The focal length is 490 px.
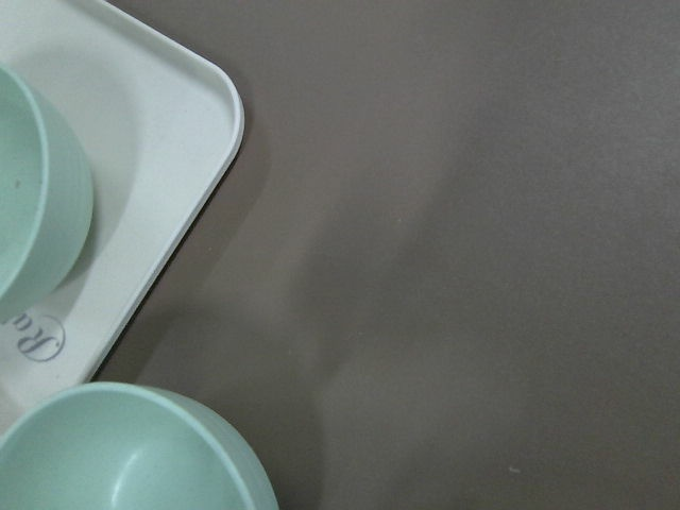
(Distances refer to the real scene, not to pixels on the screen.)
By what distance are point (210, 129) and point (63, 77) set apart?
107mm

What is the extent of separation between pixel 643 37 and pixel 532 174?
71 millimetres

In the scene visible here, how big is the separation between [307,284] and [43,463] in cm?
13.7

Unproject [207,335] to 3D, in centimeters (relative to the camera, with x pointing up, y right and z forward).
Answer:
(-4.0, -6.5, 23.8)

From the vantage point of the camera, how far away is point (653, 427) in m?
0.183

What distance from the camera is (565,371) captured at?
19.4cm

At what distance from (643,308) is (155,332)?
21.8cm

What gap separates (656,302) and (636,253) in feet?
0.065

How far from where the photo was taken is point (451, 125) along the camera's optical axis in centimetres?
21.9

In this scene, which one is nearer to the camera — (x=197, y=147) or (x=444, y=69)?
(x=444, y=69)

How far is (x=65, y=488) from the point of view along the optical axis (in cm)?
21.7

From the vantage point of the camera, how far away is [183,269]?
0.807 ft

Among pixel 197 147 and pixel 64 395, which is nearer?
pixel 64 395

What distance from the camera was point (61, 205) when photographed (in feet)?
0.699

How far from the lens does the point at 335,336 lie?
8.70 inches

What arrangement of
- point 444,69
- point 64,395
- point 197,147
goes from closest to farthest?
point 64,395
point 444,69
point 197,147

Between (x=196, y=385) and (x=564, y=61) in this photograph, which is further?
(x=196, y=385)

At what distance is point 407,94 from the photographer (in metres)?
0.226

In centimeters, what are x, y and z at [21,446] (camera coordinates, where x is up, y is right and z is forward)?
(-7.9, -13.1, 20.1)

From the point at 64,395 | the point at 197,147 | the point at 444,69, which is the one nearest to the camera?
the point at 64,395

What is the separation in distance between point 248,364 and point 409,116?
0.137 m

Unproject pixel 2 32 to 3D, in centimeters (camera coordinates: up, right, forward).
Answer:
(13.6, -20.9, 30.1)

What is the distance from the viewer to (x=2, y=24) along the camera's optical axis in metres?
0.301
